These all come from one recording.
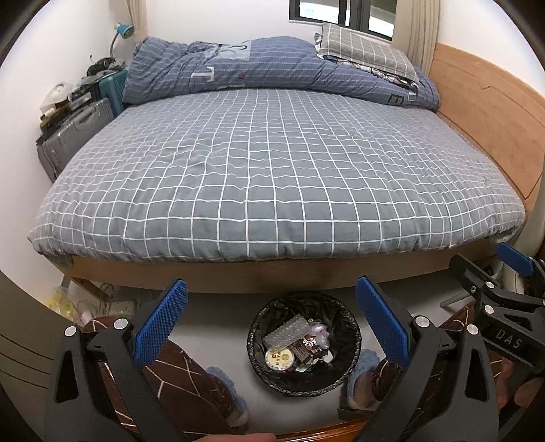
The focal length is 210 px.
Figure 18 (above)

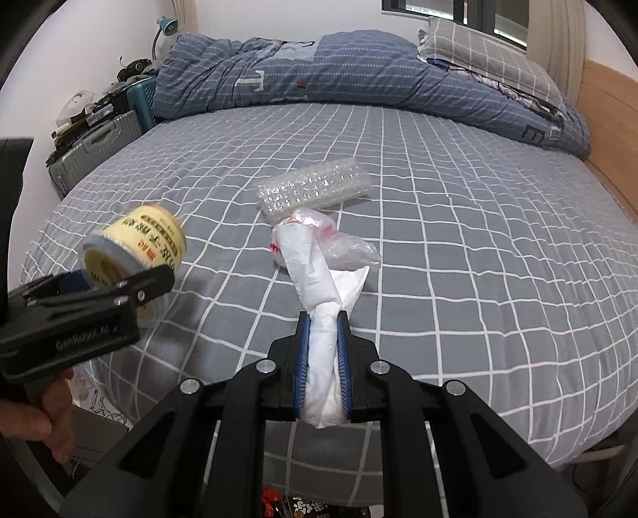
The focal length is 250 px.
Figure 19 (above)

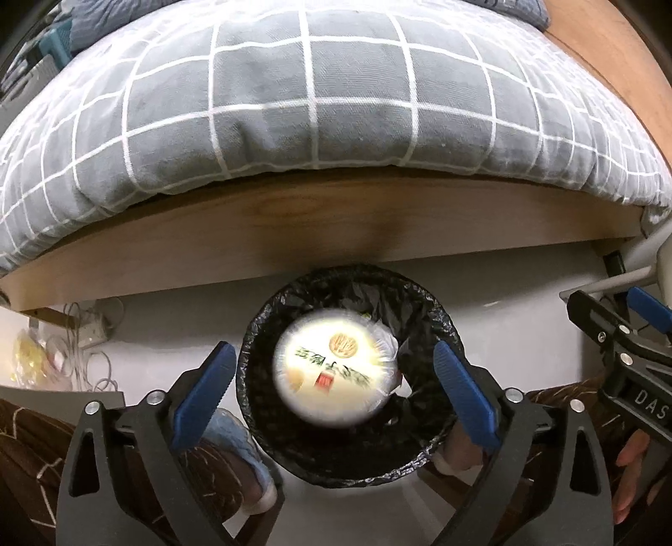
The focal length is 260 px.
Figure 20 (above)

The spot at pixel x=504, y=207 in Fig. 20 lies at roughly 219 millimeters from the camera.
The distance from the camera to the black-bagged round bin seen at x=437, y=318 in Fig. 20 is 307 millimeters.
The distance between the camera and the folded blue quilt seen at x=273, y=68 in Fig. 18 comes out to 840 millimeters.
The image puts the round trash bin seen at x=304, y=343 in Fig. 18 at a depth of 535 millimeters.
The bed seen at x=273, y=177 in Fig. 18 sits 412 millimeters from the camera.
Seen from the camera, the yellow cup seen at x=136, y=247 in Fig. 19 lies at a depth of 128 millimeters.
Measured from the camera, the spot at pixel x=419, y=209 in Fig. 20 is 214 millimeters away.
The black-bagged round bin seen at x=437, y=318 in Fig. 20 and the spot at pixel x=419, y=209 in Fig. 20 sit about 156 millimeters from each other.
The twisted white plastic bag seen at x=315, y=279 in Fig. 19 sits 124 millimeters from the camera.
